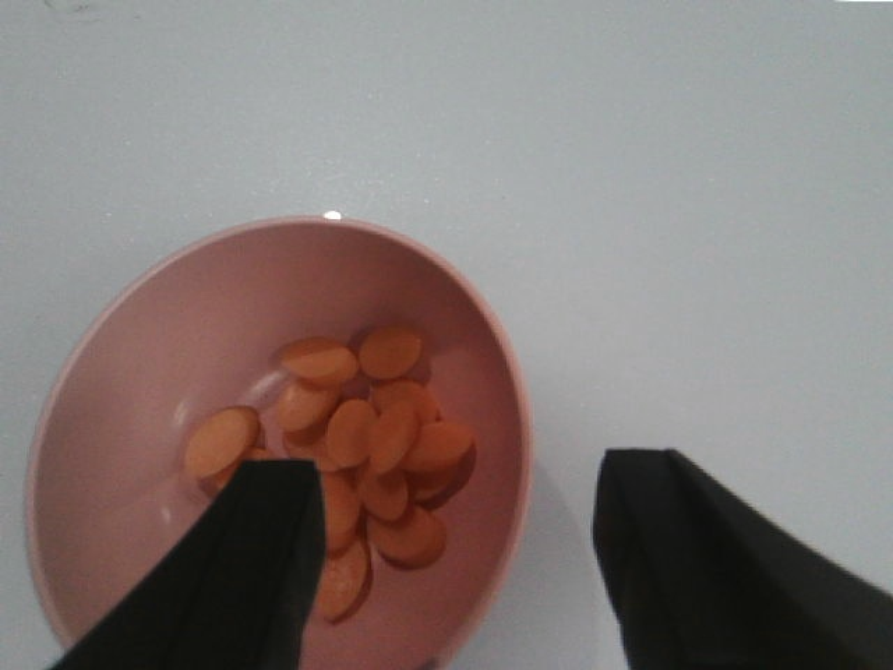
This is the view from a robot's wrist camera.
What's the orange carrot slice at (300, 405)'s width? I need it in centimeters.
1.9 centimetres
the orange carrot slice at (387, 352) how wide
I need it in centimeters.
2.2 centimetres
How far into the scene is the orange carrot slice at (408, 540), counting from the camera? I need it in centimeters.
21.8 centimetres
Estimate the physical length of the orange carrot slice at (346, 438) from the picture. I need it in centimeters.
2.3 centimetres
